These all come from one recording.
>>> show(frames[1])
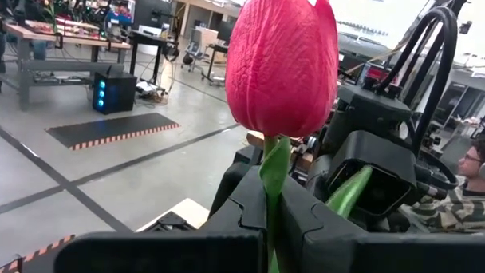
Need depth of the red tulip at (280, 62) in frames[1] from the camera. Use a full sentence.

The red tulip at (280, 62) in frames[1] has a depth from the camera of 0.08 m.

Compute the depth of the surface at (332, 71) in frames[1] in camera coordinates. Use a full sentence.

The depth of the surface at (332, 71) in frames[1] is 0.08 m.

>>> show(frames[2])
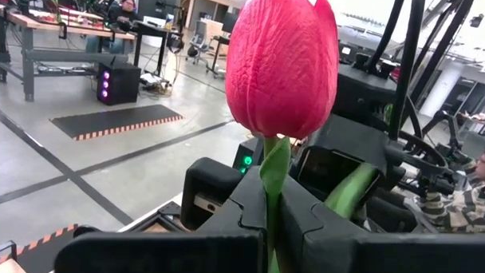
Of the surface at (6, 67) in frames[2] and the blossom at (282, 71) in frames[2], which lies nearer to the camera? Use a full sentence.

The surface at (6, 67) in frames[2] and the blossom at (282, 71) in frames[2] differ in depth, and the closer of them is the blossom at (282, 71) in frames[2].

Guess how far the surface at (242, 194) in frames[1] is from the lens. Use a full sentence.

Seen from the camera, the surface at (242, 194) in frames[1] lies at a depth of 0.08 m.

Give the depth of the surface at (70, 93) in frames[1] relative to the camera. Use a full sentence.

Relative to the camera, the surface at (70, 93) in frames[1] sits at a depth of 3.69 m.

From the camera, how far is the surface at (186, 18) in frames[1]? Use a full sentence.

The distance between the camera and the surface at (186, 18) in frames[1] comes out to 5.73 m.

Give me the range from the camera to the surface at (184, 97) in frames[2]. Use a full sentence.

Judging by eye, the surface at (184, 97) in frames[2] is 4.55 m from the camera.

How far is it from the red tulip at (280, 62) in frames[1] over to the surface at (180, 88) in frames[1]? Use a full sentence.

The distance from the red tulip at (280, 62) in frames[1] to the surface at (180, 88) in frames[1] is 5.62 m.

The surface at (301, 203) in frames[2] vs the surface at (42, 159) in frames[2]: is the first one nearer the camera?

Yes

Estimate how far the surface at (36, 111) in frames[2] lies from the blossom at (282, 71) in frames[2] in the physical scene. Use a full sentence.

The blossom at (282, 71) in frames[2] and the surface at (36, 111) in frames[2] sit about 3.52 m from each other.

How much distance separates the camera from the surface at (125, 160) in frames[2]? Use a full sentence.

The scene depth at the surface at (125, 160) in frames[2] is 2.50 m.

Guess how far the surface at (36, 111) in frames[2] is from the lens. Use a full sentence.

The surface at (36, 111) in frames[2] is at a depth of 2.78 m.

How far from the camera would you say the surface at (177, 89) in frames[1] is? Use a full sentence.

From where the picture was taken, the surface at (177, 89) in frames[1] is about 5.35 m away.

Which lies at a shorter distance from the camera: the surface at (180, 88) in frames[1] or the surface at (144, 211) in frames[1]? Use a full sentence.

From the camera's viewpoint, the closer of the surface at (180, 88) in frames[1] and the surface at (144, 211) in frames[1] is the surface at (144, 211) in frames[1].

